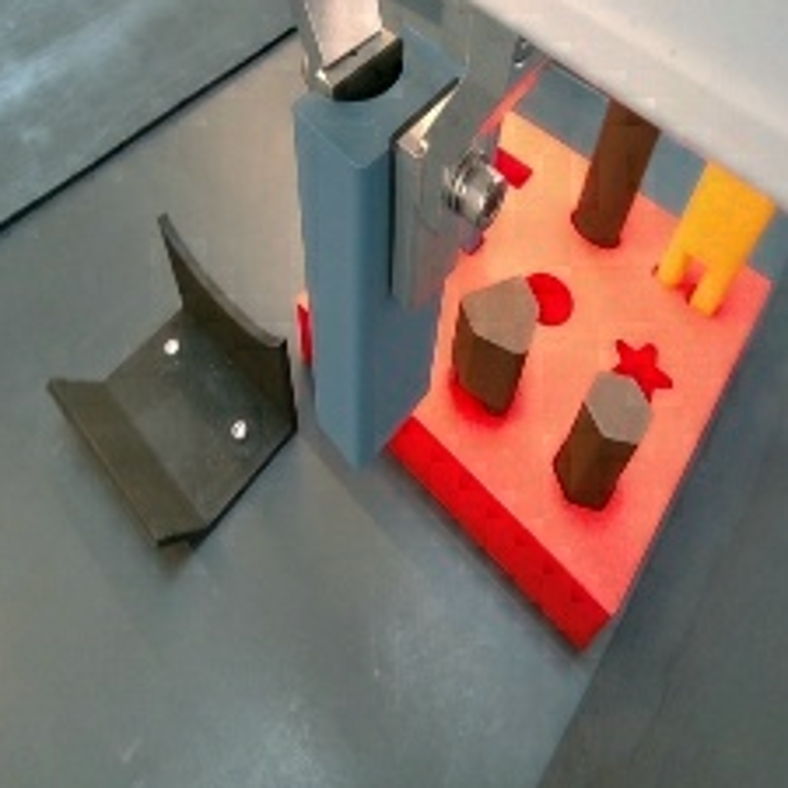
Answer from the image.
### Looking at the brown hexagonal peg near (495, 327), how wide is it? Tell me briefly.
The brown hexagonal peg near (495, 327) is roughly 1.5 inches across.

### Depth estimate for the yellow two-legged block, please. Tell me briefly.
The yellow two-legged block has a depth from the camera of 12.5 inches.

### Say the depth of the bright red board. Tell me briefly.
From where the picture was taken, the bright red board is about 11.9 inches away.

